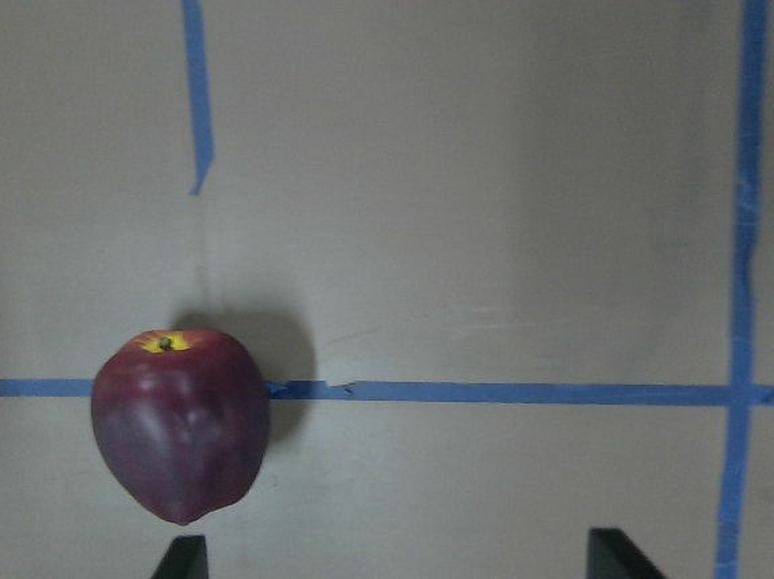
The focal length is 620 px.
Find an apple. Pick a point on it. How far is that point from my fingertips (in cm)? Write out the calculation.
Where the fingertips would meet: at (393, 546), depth ~ 16.0 cm
Apple: at (179, 398), depth ~ 26.3 cm
Forward = object depth - fingertip depth = 26.3 - 16.0 = 10.3 cm
Right of the fingertips ~ -8.3 cm
Down from the fingertips ~ -2.5 cm
Distance = sqrt(forward**2 + right**2 + down**2) = sqrt(10.3**2 + (-8.3)**2 + (-2.5)**2) = 13.5 cm
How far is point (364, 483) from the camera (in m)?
0.32
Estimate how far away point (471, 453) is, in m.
0.30
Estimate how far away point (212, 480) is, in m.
0.27
